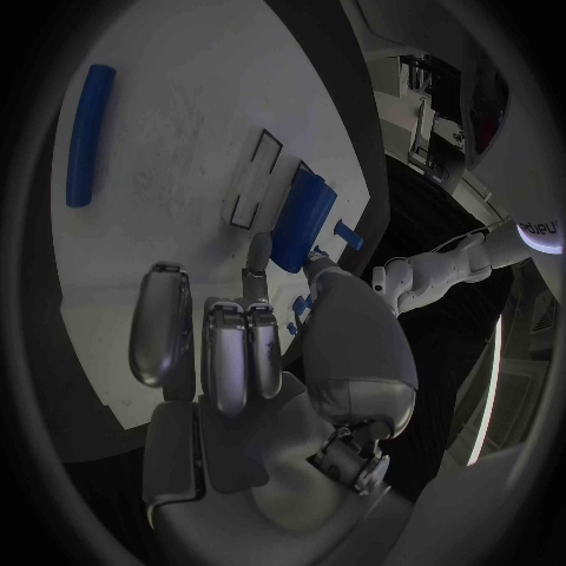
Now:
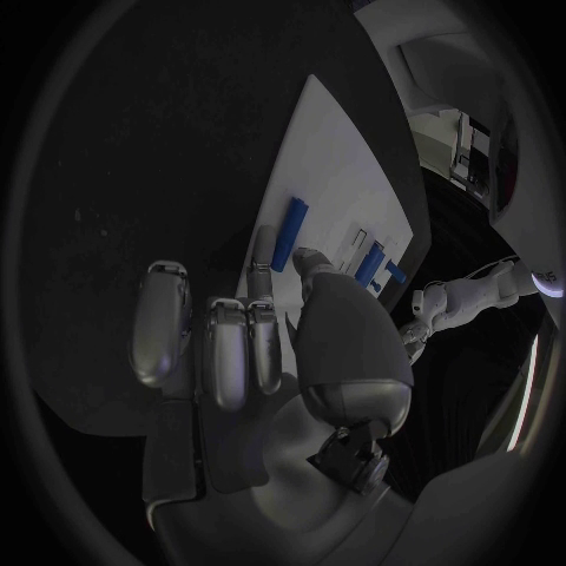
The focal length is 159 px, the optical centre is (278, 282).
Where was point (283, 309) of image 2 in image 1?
hidden
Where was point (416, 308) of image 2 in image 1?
[378, 287]
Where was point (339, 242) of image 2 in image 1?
[229, 161]
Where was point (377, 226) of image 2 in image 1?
[313, 156]
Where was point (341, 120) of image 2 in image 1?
out of view
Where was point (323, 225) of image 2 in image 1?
[183, 122]
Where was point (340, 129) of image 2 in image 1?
out of view
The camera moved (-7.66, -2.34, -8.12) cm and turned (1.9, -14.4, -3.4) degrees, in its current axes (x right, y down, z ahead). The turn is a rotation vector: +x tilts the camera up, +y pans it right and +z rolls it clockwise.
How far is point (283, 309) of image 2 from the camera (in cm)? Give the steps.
In image 1: hidden, so can't triangulate
Depth by eye ≈ 18.9 cm
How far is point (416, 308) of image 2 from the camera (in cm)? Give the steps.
In image 1: (378, 287)
Lens distortion: too large to triangulate
Depth by eye ≈ 35.8 cm
